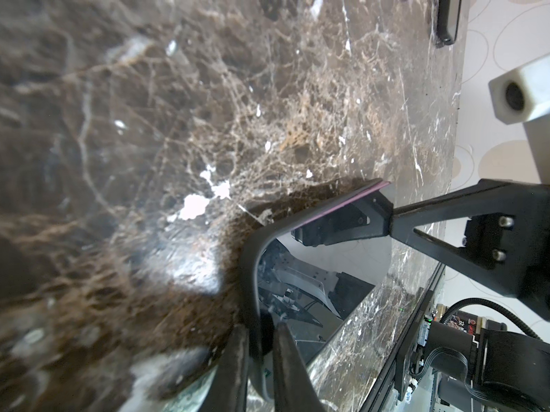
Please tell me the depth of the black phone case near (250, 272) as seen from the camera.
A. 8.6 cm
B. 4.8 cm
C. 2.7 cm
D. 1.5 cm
A. 8.6 cm
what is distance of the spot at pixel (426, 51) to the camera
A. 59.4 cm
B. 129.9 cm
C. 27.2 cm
C. 27.2 cm
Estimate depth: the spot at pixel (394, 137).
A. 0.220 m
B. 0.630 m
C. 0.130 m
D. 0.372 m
A. 0.220 m
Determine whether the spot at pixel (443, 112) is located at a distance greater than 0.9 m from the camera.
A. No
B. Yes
A. No
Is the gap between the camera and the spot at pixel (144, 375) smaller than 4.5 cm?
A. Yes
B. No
B. No
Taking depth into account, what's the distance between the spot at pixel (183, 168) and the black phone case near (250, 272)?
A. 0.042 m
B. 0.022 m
A. 0.042 m
